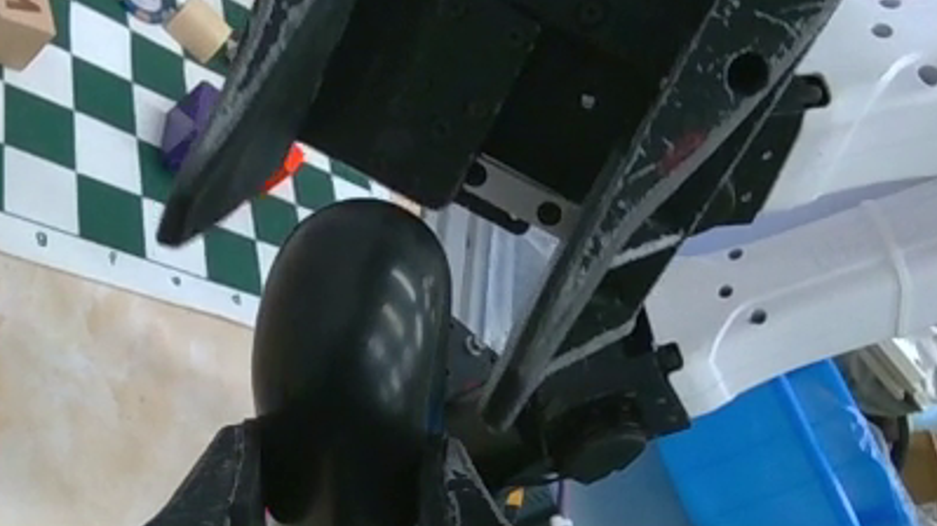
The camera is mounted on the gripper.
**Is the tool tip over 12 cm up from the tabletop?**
yes

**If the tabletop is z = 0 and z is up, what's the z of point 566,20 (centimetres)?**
26.7 cm

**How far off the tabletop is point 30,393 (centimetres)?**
0.0 cm

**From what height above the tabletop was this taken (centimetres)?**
32.7 cm

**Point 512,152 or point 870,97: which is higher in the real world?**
point 870,97

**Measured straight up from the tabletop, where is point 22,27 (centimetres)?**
3.0 cm

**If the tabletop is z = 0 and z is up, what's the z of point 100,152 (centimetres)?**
0.0 cm

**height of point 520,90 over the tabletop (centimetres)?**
24.9 cm

